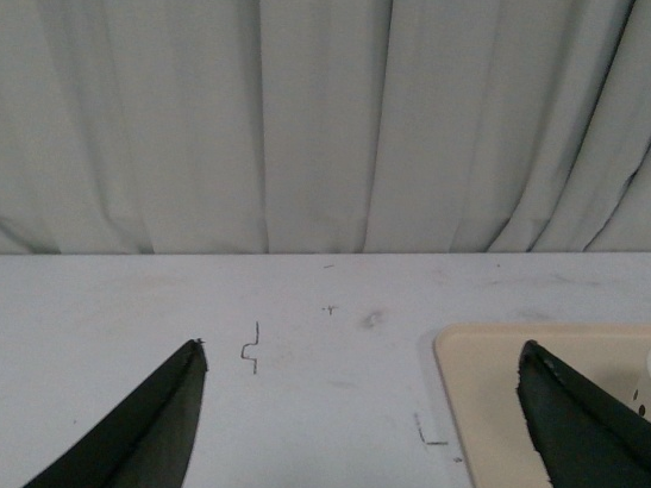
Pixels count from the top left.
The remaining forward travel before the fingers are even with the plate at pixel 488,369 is 9.8 inches.
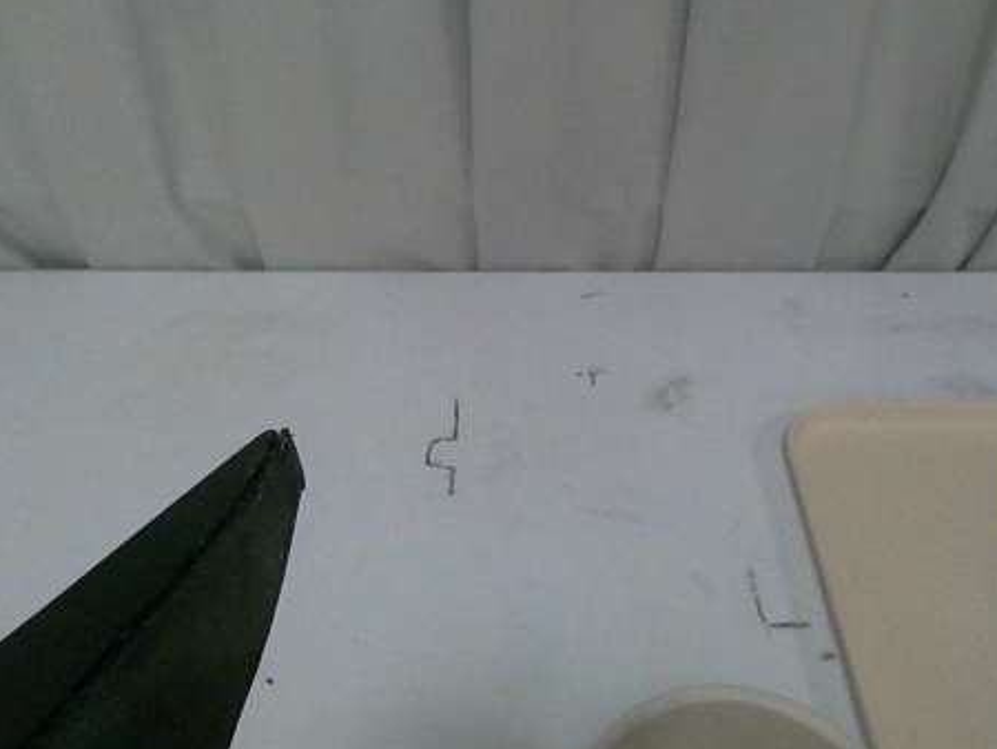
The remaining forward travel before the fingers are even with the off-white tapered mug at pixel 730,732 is 2.9 inches.
